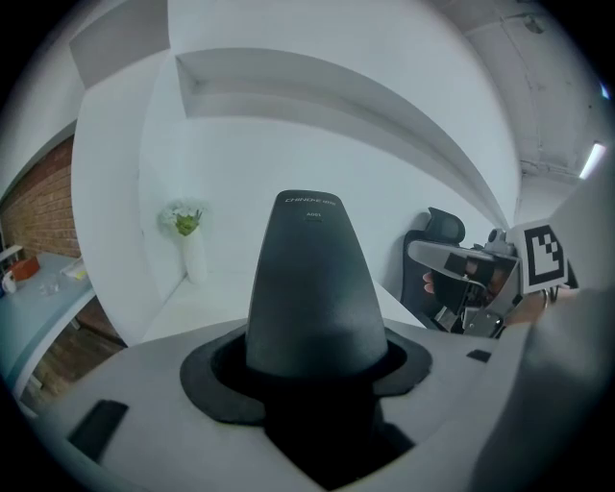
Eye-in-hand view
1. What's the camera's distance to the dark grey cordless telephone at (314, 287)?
7.9 cm
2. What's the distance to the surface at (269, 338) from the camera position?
6.4 cm
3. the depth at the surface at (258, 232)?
50.4 cm
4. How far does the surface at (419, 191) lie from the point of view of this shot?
63.1 cm
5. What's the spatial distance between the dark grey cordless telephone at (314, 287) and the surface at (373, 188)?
61.4 cm
